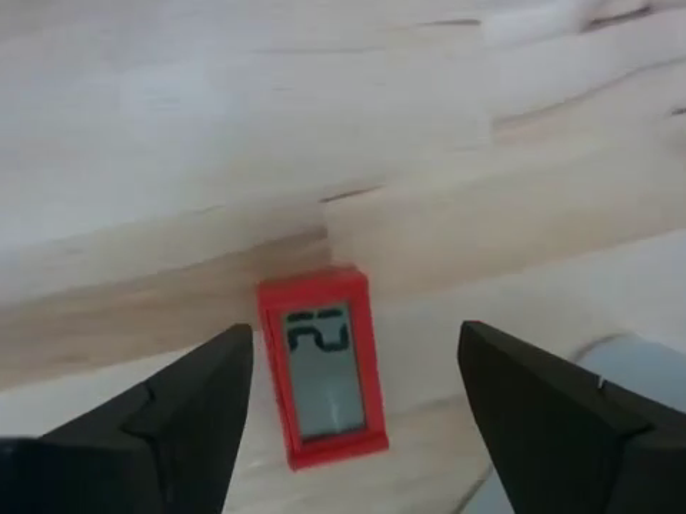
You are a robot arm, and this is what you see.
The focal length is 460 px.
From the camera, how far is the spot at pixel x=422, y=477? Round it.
Roughly 18 cm.

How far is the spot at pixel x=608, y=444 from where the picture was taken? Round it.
Its depth is about 6 cm.

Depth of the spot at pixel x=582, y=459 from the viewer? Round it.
Estimated at 7 cm.

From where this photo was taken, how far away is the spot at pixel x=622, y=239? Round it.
Depth: 18 cm.

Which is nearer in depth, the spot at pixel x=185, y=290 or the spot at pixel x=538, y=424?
Going with the spot at pixel x=538, y=424.

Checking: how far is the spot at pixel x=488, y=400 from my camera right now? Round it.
I'd estimate 9 cm.

